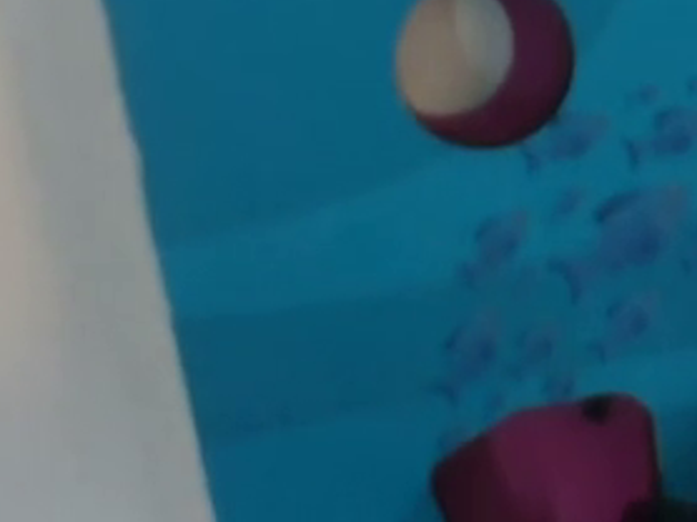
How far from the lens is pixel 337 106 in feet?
0.33

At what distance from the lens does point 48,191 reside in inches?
4.74

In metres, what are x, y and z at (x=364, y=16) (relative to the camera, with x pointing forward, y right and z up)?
(0.099, 0.001, 0.016)

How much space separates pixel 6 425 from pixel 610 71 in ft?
0.19

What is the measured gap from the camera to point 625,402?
110mm

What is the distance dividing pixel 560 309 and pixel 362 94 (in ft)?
0.07

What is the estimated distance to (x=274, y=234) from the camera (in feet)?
0.35

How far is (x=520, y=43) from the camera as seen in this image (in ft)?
0.33

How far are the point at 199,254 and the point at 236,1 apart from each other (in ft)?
0.06

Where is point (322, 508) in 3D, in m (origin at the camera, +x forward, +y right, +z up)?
(0.112, -0.002, -0.018)

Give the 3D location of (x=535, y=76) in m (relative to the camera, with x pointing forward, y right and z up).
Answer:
(0.099, 0.012, 0.012)

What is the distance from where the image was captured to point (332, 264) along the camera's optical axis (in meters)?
0.10

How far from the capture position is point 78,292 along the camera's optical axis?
0.12 metres

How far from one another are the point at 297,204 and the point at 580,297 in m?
0.02

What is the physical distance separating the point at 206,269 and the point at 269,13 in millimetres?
19

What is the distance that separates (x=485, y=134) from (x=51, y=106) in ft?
0.12

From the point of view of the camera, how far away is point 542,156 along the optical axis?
101 mm

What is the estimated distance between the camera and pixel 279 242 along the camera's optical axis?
4.17 inches
